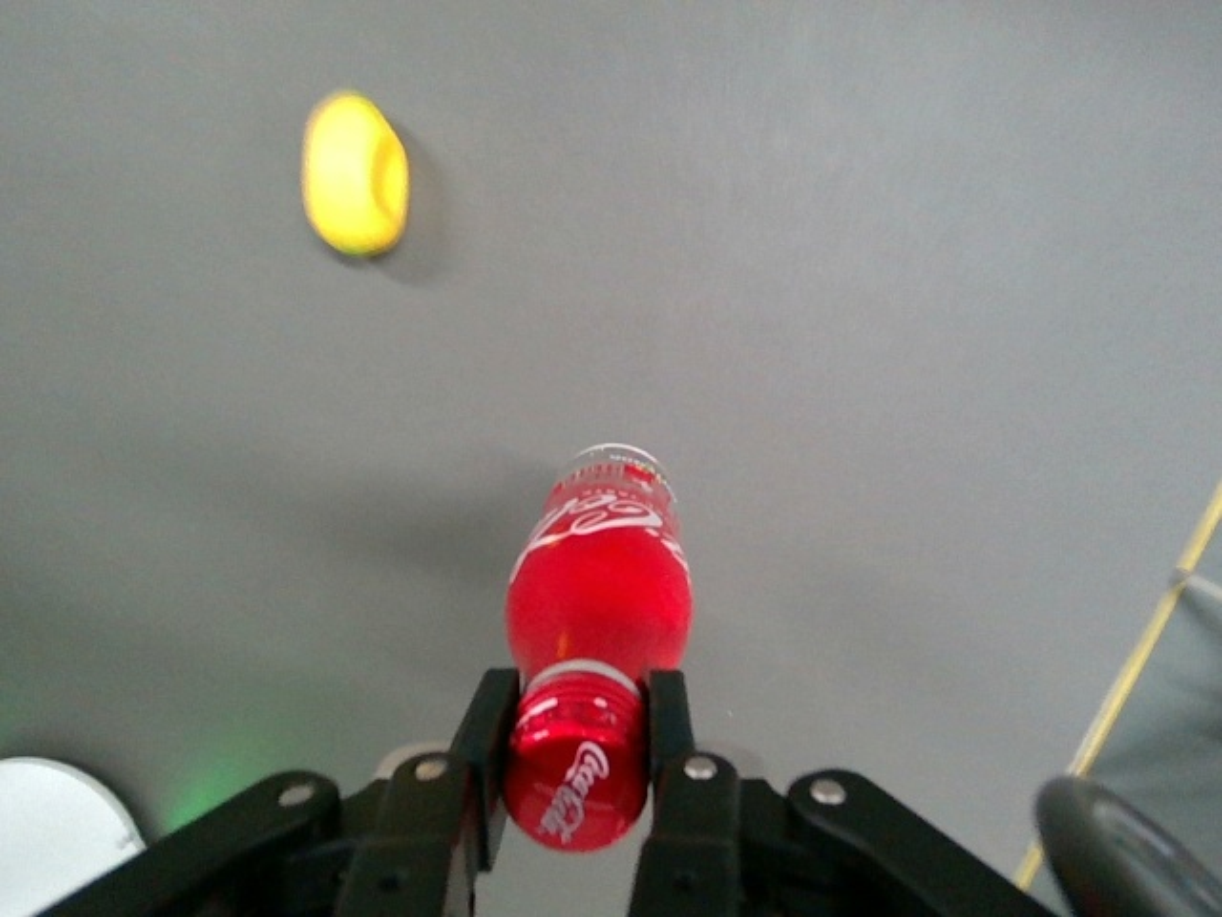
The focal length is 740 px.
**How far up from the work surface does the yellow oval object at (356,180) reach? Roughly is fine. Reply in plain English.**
I'd say 56 millimeters.

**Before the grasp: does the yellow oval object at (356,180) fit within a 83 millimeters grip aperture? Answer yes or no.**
Yes.

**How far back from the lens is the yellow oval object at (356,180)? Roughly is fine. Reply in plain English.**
That's 392 millimeters.

